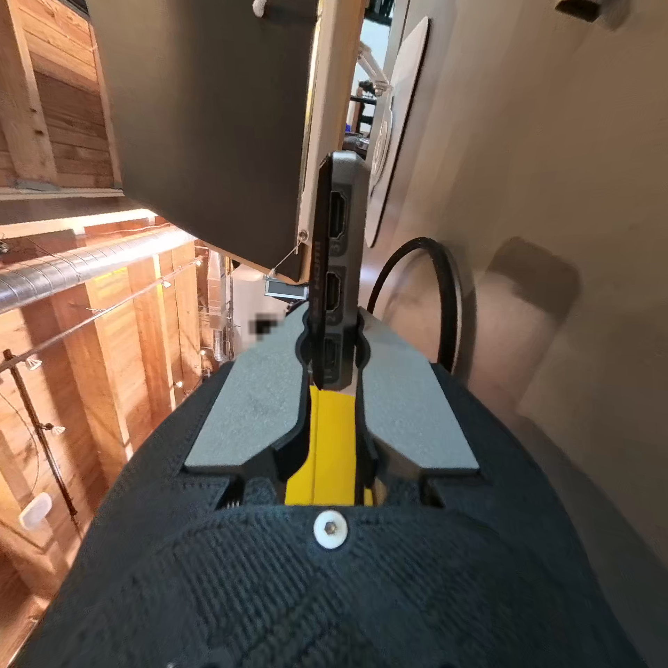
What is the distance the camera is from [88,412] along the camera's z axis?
3.544 meters

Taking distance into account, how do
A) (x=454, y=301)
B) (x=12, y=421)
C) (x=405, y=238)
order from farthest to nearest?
(x=12, y=421) → (x=405, y=238) → (x=454, y=301)

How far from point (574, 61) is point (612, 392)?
0.108 metres

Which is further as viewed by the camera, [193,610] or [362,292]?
[362,292]

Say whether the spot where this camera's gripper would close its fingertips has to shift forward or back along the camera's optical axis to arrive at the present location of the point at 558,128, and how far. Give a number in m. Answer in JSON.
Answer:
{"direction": "back", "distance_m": 0.057}

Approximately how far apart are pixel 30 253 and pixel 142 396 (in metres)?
2.982

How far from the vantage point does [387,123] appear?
0.355m

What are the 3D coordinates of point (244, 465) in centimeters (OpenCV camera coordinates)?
(-2.0, 3.0, 6.4)

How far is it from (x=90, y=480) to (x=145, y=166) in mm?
5040

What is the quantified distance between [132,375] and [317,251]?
5.398m

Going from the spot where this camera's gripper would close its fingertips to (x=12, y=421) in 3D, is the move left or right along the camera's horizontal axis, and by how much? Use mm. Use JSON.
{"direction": "left", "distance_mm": 3051}

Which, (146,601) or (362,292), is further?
(362,292)

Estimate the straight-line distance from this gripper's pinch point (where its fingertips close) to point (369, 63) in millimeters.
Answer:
311

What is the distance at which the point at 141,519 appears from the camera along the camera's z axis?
0.055m

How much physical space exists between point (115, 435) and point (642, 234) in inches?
194.64

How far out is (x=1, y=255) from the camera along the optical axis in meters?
2.311

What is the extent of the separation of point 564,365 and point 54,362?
4.266 m

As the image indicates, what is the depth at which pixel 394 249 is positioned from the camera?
10.97 inches

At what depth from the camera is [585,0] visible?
0.268 feet

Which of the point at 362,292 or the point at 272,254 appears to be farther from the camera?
the point at 362,292

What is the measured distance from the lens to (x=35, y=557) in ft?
9.180

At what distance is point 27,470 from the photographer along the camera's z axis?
2867 millimetres

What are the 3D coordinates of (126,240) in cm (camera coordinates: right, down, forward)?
(-209.1, -93.9, 282.9)

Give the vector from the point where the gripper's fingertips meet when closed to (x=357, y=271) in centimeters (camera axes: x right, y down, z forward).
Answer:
(0.9, -0.9, -4.8)

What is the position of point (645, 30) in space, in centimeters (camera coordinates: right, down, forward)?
(8.0, -7.8, 7.2)

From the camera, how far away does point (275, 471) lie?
0.070 meters

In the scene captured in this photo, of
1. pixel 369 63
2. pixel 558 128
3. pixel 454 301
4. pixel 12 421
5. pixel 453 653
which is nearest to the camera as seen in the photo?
pixel 453 653
